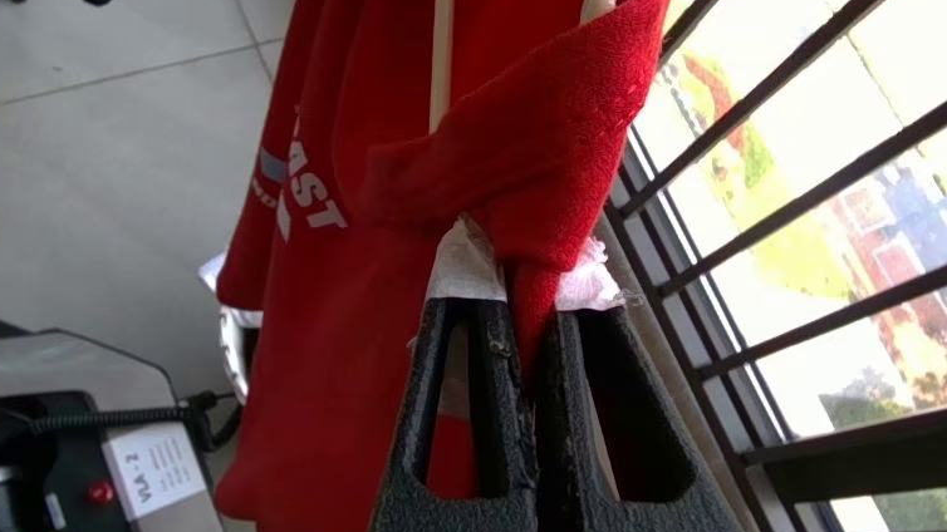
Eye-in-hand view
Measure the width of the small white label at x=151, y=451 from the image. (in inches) Approx. 4 in.
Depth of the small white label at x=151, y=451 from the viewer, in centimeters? Approx. 98 cm.
